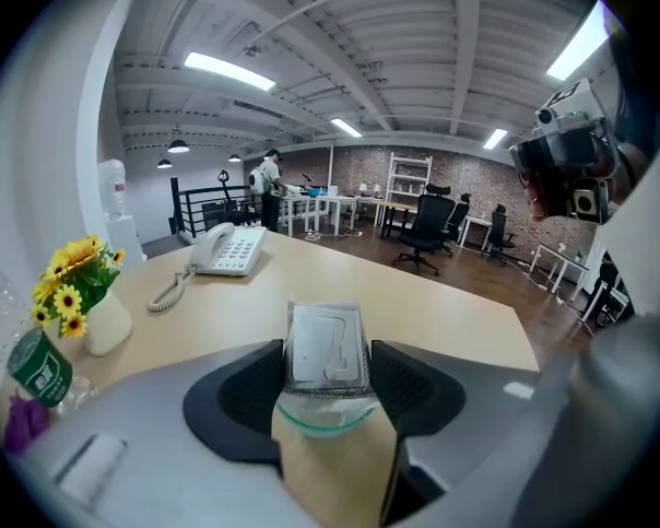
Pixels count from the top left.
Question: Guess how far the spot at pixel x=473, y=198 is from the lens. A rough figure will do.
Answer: I'd estimate 11 ft.

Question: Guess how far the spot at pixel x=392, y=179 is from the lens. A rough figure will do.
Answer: I'd estimate 14 ft.

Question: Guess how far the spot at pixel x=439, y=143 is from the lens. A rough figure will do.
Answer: I'd estimate 11 ft.

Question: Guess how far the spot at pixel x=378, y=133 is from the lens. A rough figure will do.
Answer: I'd estimate 13 ft.

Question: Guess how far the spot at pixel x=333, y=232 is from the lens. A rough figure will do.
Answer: I'd estimate 12 ft.

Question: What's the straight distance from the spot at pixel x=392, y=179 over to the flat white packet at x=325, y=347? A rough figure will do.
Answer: ~16 ft

